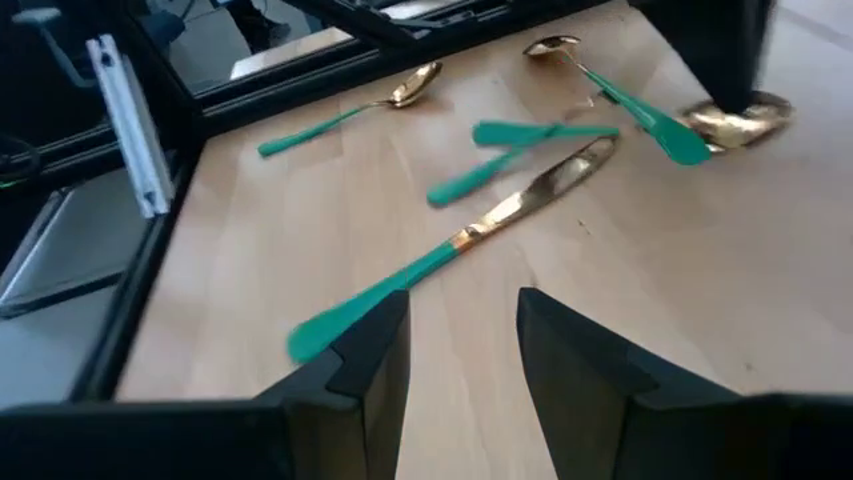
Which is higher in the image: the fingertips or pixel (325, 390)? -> the fingertips
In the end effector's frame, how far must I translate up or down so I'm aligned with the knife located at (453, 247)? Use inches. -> down by 1.2 inches
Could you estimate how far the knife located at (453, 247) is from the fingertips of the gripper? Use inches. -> about 5.1 inches
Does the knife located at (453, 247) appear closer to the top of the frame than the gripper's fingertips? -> yes
